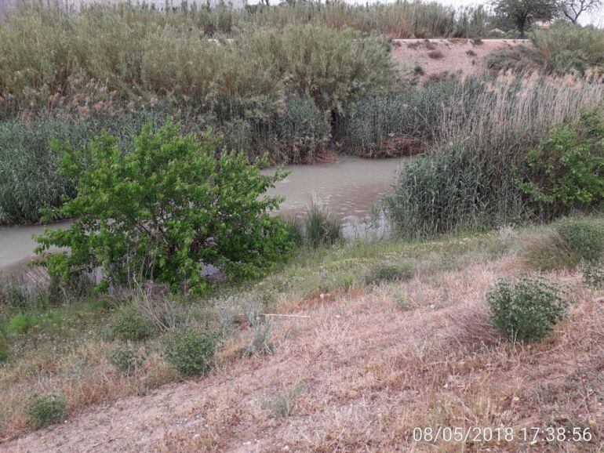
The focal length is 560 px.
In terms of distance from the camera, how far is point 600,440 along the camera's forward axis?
259cm

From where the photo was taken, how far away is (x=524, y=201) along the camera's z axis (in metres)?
9.53

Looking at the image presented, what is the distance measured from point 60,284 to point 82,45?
957cm

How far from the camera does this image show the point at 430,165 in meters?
9.30

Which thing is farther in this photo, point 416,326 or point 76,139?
point 76,139

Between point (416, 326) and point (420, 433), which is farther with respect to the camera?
point (416, 326)

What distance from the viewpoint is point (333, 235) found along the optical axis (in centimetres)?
934

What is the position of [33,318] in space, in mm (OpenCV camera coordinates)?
(-3004, 1030, 6305)

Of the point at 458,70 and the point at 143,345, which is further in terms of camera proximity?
the point at 458,70

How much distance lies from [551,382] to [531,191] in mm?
6509

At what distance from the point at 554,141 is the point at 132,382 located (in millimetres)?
7528

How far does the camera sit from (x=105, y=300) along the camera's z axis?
7059 mm

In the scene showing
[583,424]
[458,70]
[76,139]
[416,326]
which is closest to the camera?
[583,424]

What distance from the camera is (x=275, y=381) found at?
394 cm

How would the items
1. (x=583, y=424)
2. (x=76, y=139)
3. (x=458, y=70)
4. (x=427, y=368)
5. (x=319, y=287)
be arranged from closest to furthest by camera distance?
(x=583, y=424), (x=427, y=368), (x=319, y=287), (x=76, y=139), (x=458, y=70)

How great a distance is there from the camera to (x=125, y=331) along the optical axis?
541 cm

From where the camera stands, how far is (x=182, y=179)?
24.6ft

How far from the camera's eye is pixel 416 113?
16.0 m

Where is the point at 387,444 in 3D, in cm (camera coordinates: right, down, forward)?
(44, 113, 292)

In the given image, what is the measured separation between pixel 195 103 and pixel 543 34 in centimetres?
1666

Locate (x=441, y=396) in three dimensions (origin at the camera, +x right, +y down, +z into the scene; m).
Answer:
(0.80, 0.98, 3.24)

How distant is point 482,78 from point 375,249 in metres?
12.9

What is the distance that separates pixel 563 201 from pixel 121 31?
41.1 ft
